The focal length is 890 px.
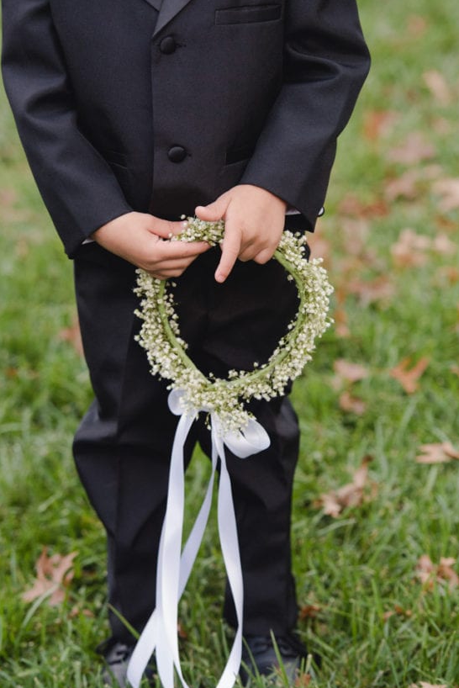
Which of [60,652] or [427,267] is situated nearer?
[60,652]

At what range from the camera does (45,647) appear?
2.24 meters

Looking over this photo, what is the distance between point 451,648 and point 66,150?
4.59 ft

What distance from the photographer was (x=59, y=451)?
9.32 ft

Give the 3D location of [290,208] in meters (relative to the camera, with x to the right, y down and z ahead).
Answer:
(0.12, -0.27, 1.75)

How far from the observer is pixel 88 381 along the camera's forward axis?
3.10 metres

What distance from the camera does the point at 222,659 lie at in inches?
85.0

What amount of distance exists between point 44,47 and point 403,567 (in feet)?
5.12

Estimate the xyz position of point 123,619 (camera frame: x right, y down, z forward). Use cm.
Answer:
(-25, 66, 212)

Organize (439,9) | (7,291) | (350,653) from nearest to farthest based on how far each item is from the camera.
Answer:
(350,653)
(7,291)
(439,9)

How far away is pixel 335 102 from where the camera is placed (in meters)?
1.71

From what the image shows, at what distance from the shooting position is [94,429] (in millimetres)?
2018

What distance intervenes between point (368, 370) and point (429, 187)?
1.48 m

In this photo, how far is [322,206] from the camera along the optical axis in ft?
5.93

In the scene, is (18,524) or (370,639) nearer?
(370,639)

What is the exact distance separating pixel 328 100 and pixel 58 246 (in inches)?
91.3

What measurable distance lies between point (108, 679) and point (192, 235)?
1128 millimetres

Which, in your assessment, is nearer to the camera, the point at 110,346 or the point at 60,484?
the point at 110,346

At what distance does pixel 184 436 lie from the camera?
71.8 inches

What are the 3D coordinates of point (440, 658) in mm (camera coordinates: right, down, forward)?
(484, 724, 2036)

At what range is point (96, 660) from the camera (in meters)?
2.18

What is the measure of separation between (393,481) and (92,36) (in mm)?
1552

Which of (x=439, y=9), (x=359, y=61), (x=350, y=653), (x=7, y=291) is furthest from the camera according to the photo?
(x=439, y=9)
